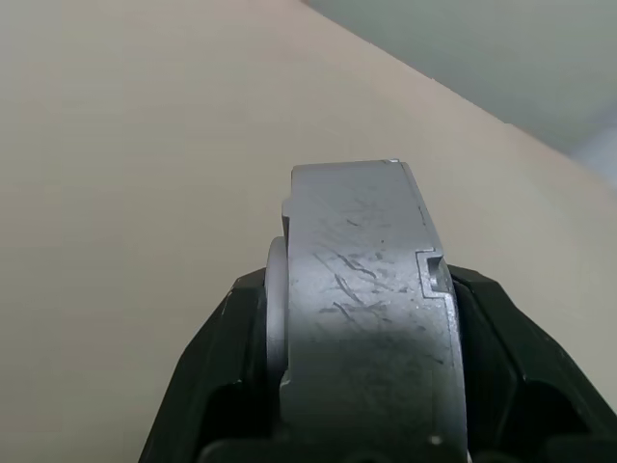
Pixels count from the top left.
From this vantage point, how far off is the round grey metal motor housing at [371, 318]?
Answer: 6.7 centimetres
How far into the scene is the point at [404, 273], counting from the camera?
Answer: 7.2 centimetres
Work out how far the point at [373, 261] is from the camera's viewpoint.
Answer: 7.4 centimetres
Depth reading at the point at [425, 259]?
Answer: 7.4 centimetres
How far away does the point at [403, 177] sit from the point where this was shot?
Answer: 9.3 centimetres
